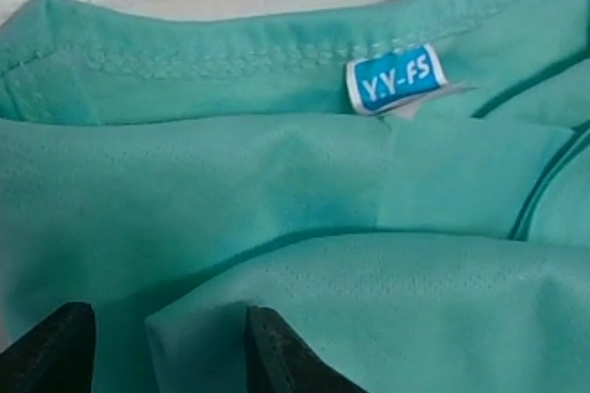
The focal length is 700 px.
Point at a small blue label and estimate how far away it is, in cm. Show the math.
Location: (381, 81)
Edge pixels: (389, 54), (401, 102)
Span in the image = √((401 − 389)² + (102 − 54)²) = 49 px
Physical span ≈ 1.2 cm
Depth = focal length × physical span / span in the image = 700 × 1.2 / 49 = 17.1 cm
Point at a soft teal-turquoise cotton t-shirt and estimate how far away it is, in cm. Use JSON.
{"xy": [176, 175], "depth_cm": 14.6}
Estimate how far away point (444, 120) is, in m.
0.173
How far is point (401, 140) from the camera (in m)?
0.166
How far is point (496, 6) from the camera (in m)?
0.188
